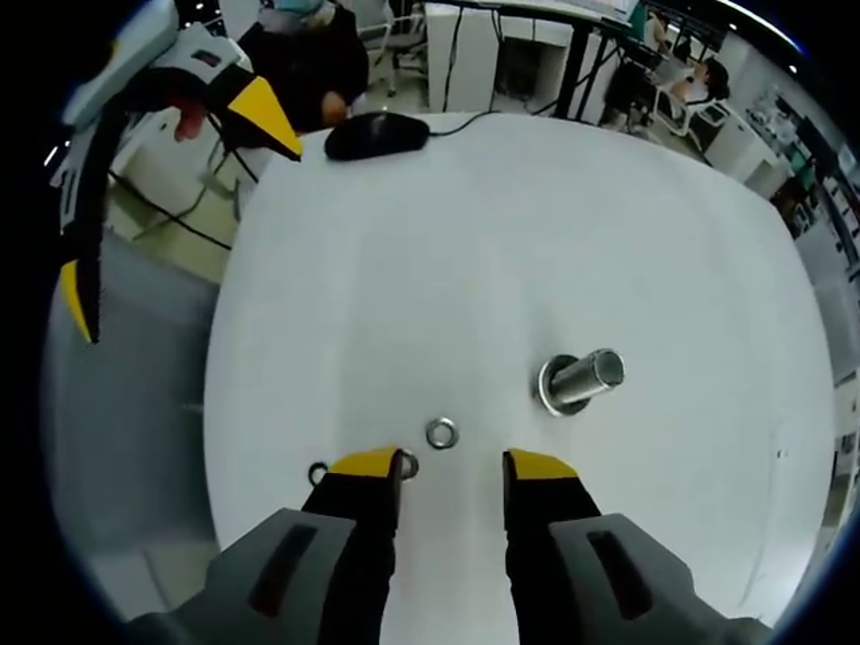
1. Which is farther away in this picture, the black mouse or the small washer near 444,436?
the black mouse
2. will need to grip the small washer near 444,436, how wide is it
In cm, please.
about 1.9 centimeters
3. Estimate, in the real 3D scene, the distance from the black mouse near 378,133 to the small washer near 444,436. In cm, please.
about 26.7 centimeters
